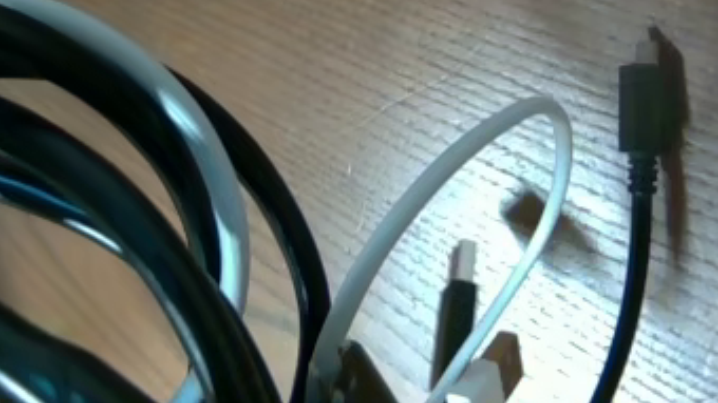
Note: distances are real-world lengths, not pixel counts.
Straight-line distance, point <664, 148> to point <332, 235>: 110 mm.
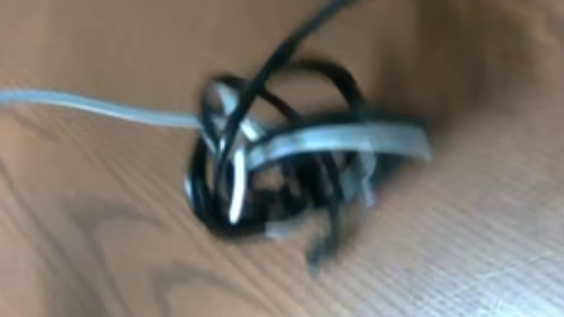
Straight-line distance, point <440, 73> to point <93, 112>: 282 mm.
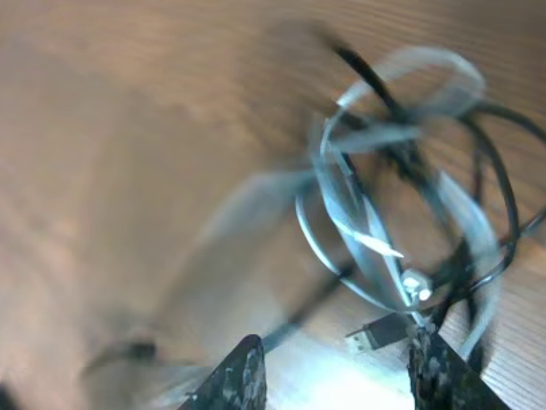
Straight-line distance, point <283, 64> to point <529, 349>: 285 mm.
